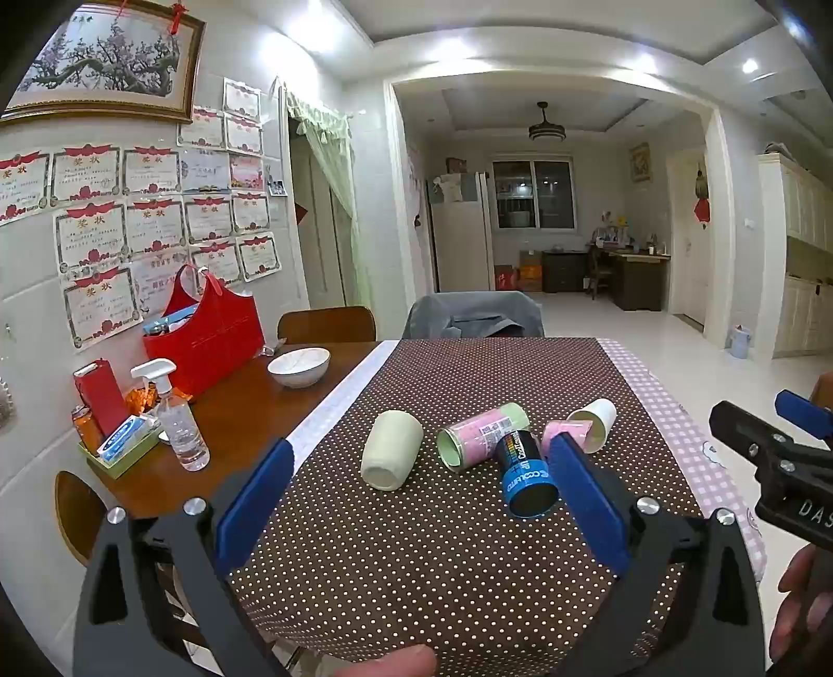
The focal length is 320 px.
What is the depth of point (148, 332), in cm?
72.6
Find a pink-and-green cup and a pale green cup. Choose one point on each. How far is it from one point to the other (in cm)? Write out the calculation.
Pink-and-green cup: pixel (482, 435), depth ≈ 42.6 cm
Pale green cup: pixel (392, 449), depth ≈ 41.2 cm
Offset in the image plane ≈ 12.4 cm
Depth offset = 42.6 - 41.2 = 1.4 cm
Straight-line distance = sqrt(offset in the image plane^2 + depth offset^2) = sqrt(12.4^2 + 1.4^2) = 12.5 cm
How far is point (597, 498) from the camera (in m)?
0.075
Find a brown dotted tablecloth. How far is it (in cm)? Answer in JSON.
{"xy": [417, 563], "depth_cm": 29.7}
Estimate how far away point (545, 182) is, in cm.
438.0
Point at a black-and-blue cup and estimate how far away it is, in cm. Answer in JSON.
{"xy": [526, 482], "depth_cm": 32.7}
